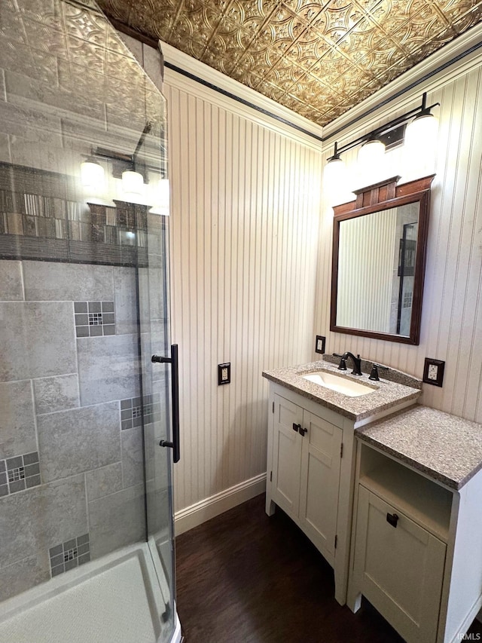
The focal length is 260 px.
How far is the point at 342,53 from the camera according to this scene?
128cm

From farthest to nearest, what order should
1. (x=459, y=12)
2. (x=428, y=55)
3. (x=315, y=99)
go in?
(x=315, y=99) > (x=428, y=55) > (x=459, y=12)

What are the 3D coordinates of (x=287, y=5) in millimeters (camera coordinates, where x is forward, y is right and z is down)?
(1063, 190, -1295)

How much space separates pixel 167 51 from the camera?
127 cm

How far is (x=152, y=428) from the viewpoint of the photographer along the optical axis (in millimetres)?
1386

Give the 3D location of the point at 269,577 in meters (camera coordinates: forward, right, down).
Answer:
(1.34, 0.15, 1.32)

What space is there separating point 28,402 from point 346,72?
88.6 inches

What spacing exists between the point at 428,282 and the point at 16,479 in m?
2.17

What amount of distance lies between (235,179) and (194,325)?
913 millimetres

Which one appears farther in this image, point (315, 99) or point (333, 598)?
point (315, 99)

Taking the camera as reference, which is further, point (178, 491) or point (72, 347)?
point (178, 491)

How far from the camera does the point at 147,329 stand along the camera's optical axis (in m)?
1.33

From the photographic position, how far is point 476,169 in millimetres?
1217

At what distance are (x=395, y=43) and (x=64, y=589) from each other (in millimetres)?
2990

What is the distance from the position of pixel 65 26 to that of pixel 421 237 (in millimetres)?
1870

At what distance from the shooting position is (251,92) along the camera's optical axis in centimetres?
153

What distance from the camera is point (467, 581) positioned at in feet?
3.30

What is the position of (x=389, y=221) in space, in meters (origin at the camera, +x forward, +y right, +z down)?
(1.55, 0.89, -0.59)

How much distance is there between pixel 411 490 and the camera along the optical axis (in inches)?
43.0

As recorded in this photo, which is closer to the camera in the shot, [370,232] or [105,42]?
[105,42]

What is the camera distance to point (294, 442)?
4.81 ft

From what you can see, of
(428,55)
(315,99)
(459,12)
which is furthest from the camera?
(315,99)

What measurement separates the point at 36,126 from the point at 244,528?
232 cm
